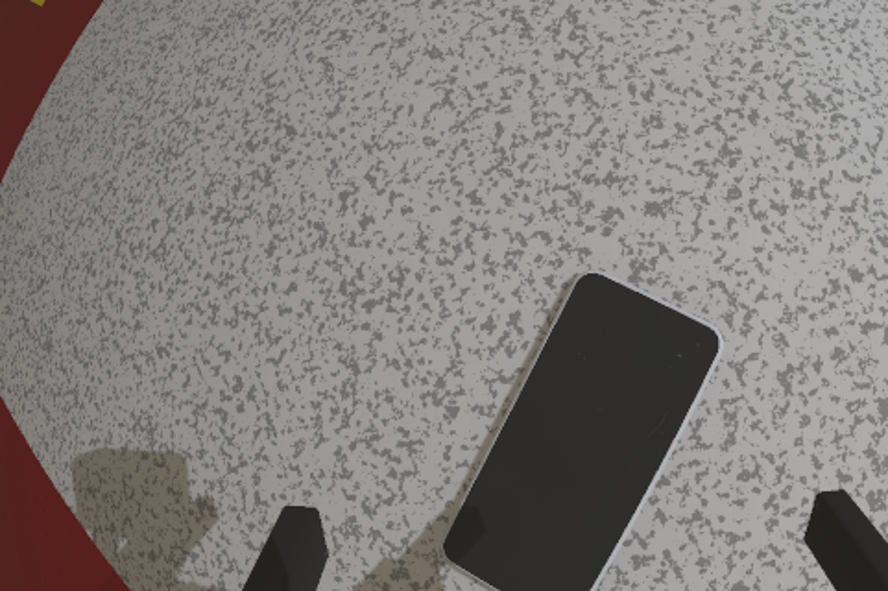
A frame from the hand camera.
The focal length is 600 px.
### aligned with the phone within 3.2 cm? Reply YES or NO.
NO

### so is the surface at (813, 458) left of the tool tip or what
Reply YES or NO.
NO

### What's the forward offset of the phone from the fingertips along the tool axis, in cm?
13.2 cm

